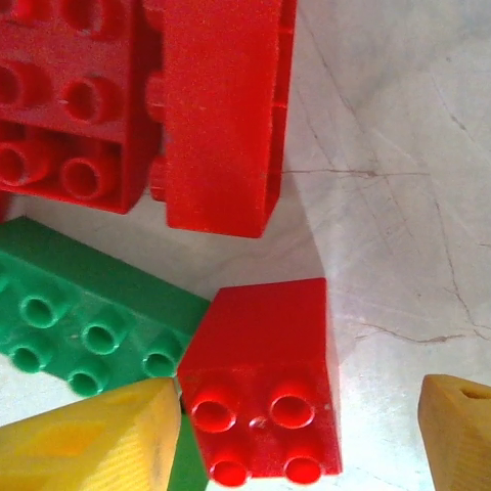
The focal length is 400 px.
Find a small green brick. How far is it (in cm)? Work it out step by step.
Location: (58, 306)
Opposite edges: (44, 371), (98, 252)
Span in the image = √((98 - 44)² + (371 - 252)²) = 131 px
Real span ≈ 3.5 cm
Depth = focal length · real span / span in the image = 400 · 3.5 / 131 = 10.7 cm
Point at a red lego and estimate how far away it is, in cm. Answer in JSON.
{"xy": [218, 96], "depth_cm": 6.7}
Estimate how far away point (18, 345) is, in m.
0.101
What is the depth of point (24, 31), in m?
0.077
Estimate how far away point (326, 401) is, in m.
0.079
